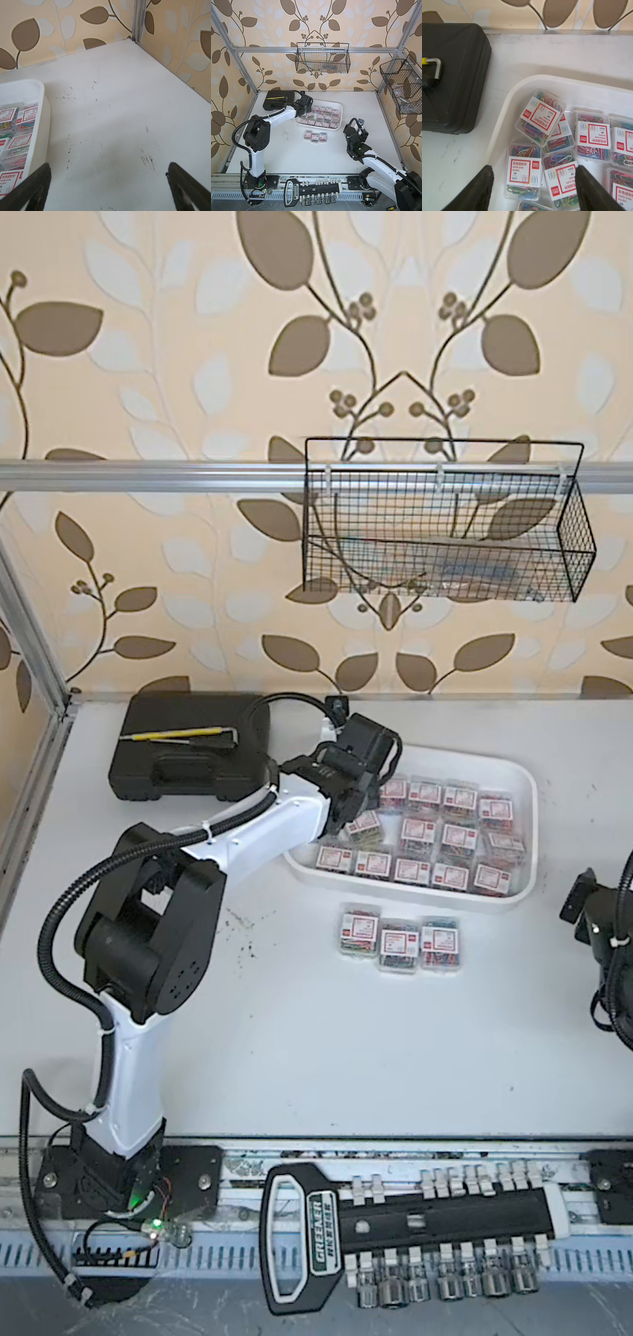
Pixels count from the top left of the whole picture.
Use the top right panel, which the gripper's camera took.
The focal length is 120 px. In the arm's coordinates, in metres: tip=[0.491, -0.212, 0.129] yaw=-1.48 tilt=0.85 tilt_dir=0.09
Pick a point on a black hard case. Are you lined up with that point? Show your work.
Black hard case: at (461, 77)
Where the gripper would land if lowered straight down: (534, 165)
Offset right in the picture ≈ -0.112 m
Offset up in the picture ≈ 0.116 m
Picture right, in the arm's axes = (cos(yaw), sin(yaw)) = (cos(-1.48), sin(-1.48)) = (0.091, -0.996)
Picture up, in the arm's axes = (-sin(yaw), cos(yaw)) = (0.996, 0.091)
Move = offset right × picture right + offset up × picture up = -0.112 × (0.091, -0.996) + 0.116 × (0.996, 0.091) = (0.105, 0.122) m
Goal = tip + move = (0.491, -0.212) + (0.105, 0.122) = (0.596, -0.090) m
Distance to move = √(0.105² + 0.122²) = 0.161 m
Lined up (within 0.02 m)? 0.161 ≥ 0.02, so no
